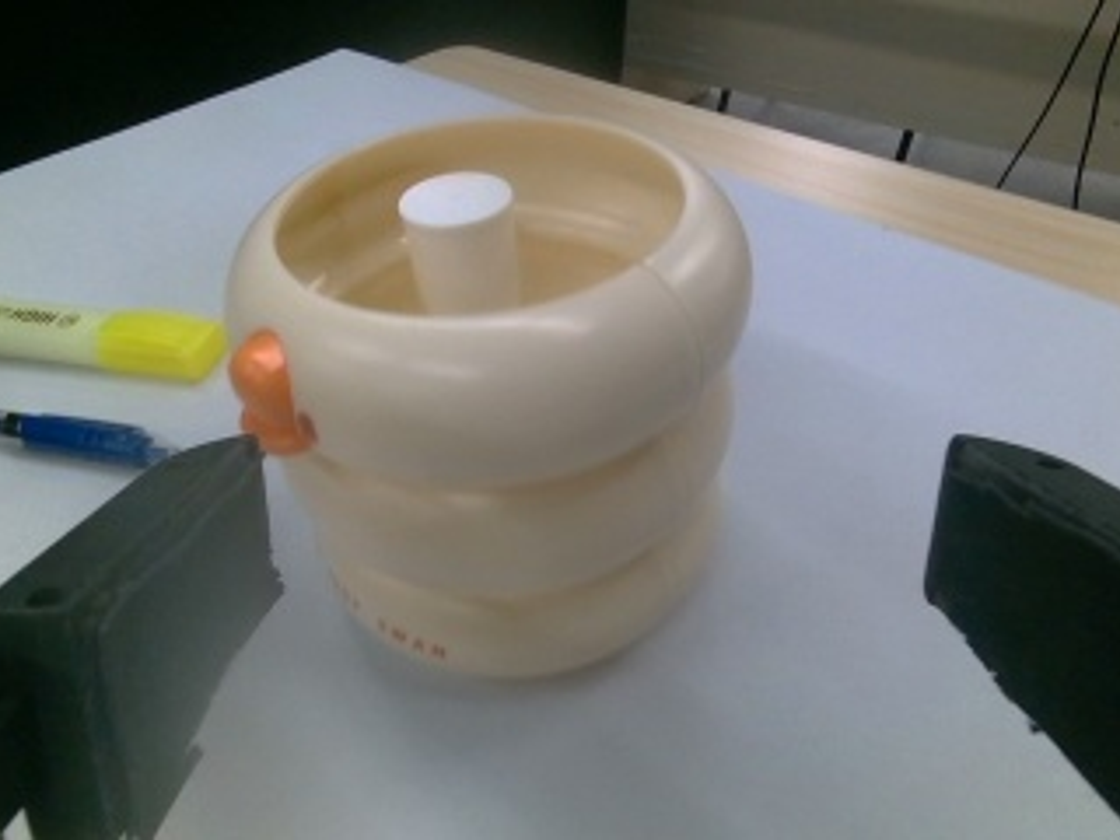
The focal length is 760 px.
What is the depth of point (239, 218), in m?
0.35
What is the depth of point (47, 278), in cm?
33.0
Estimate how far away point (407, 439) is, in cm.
12.1
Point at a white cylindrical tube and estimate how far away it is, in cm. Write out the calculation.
Pixel: (453, 204)
Opposite edges: (410, 247), (511, 238)
Size in the image = sqrt((511 - 410)^2 + (247 - 238)^2) = 101 px
Actual size ≈ 2.1 cm
Depth = focal length * actual size / size in the image = 760 * 2.1 / 101 = 15.8 cm
